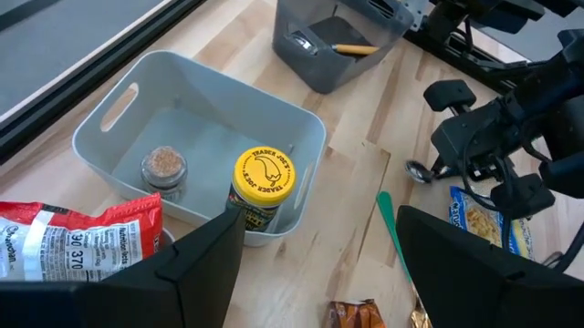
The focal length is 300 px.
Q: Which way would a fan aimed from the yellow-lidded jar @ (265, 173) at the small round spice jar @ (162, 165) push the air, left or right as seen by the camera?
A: Left.
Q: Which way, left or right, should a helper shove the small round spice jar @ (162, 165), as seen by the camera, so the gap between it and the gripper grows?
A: Left.
